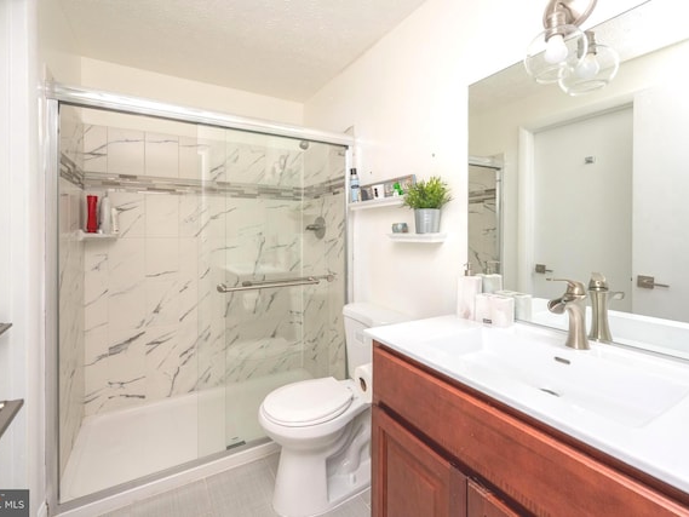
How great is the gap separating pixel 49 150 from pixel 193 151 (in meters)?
0.88

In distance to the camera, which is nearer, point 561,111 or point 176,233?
point 561,111

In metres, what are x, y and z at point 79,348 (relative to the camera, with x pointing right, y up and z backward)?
(-1.59, -0.54, -1.87)

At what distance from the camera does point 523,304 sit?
4.06 feet

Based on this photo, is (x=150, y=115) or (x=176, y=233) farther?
(x=176, y=233)

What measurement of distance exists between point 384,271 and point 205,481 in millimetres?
1439

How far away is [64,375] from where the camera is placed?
1493 mm

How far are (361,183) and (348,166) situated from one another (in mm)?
160

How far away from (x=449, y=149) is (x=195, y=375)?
7.22ft

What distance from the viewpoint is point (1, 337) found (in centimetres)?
105

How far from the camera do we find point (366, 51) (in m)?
1.94

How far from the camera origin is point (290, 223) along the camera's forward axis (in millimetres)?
2051

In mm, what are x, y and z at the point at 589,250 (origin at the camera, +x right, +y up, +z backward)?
(798, 28, -1084)

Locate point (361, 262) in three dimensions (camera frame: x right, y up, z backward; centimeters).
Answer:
(11, -2, -210)

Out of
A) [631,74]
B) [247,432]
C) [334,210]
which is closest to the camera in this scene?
[631,74]

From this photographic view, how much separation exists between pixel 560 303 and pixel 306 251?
56.7 inches

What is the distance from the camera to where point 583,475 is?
568 mm

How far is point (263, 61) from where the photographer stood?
2.05 metres

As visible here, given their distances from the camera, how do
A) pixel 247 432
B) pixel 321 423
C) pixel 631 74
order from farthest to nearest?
pixel 247 432 > pixel 321 423 > pixel 631 74

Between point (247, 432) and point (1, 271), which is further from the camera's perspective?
point (247, 432)

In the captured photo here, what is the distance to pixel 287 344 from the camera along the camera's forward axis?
2.13 m

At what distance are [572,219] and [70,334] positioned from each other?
2335 millimetres

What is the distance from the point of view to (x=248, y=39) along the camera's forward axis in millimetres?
1807
